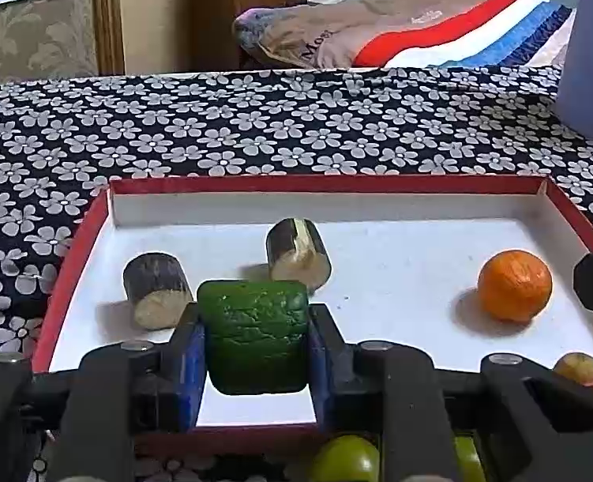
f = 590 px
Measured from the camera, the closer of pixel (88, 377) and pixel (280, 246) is pixel (88, 377).
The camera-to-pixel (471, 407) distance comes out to 9.8 centimeters.
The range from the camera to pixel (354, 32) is 115.7 centimeters.
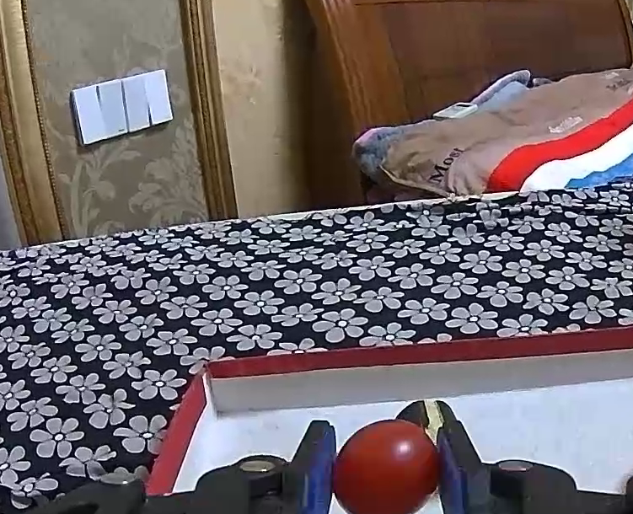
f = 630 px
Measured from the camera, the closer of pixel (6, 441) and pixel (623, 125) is pixel (6, 441).
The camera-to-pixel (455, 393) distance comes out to 35.1 centimeters.
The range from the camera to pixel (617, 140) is 135.6 centimeters.
